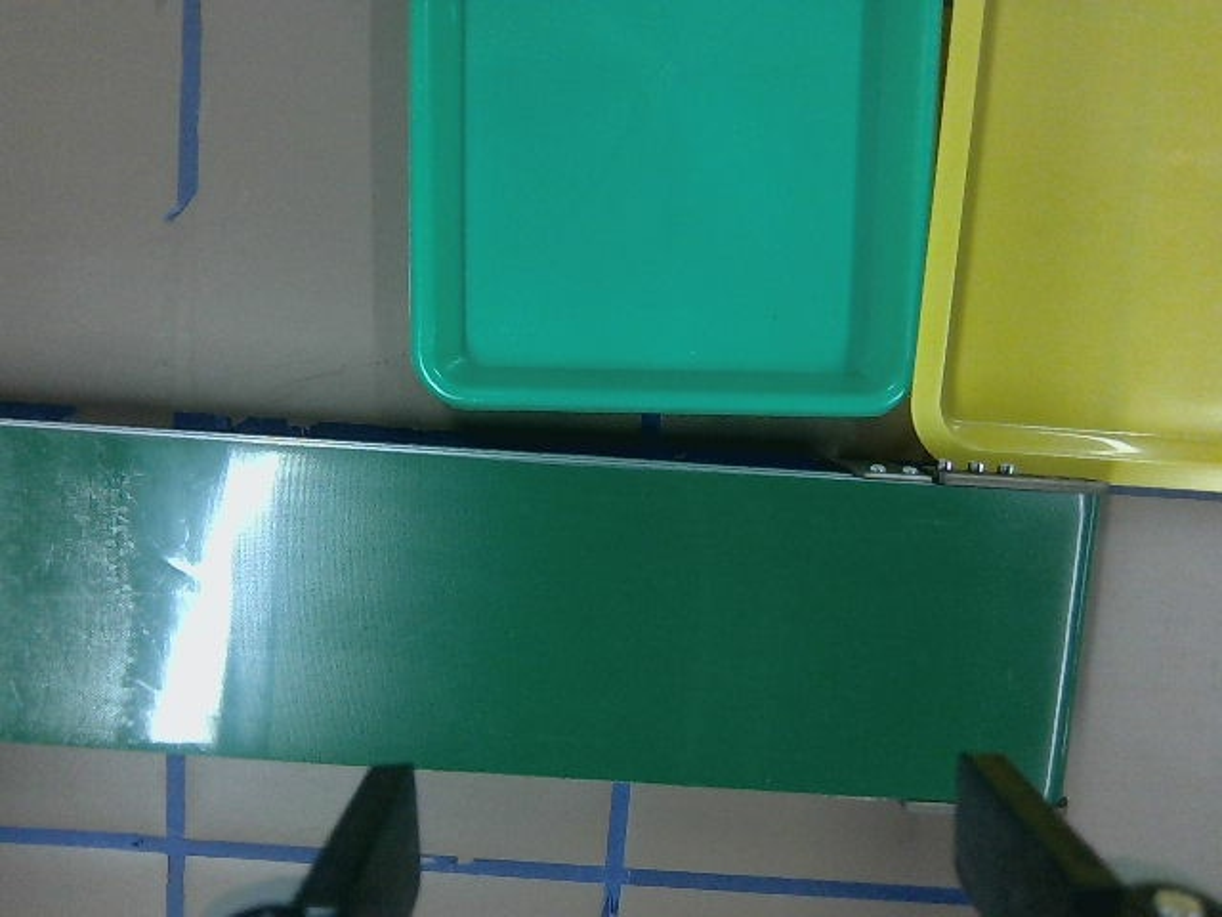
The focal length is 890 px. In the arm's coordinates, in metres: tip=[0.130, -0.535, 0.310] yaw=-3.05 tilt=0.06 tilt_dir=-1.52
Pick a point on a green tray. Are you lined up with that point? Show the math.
Green tray: at (673, 191)
Spot straight below the gripper: (642, 555)
Offset right in the picture ≈ 0.020 m
Offset up in the picture ≈ 0.177 m
Picture right, in the arm's axes = (cos(yaw), sin(yaw)) = (cos(-3.05), sin(-3.05)) = (-0.996, -0.091)
Picture up, in the arm's axes = (-sin(yaw), cos(yaw)) = (0.091, -0.996)
Move = offset right × picture right + offset up × picture up = 0.020 × (-0.996, -0.091) + 0.177 × (0.091, -0.996) = (-0.004, -0.178) m
Target = tip + move = (0.130, -0.535) + (-0.004, -0.178) = (0.126, -0.713) m
Distance to move = √((-0.004)² + (-0.178)²) = 0.178 m
Lined up (within 0.02 m)? 0.178 ≥ 0.02, so no
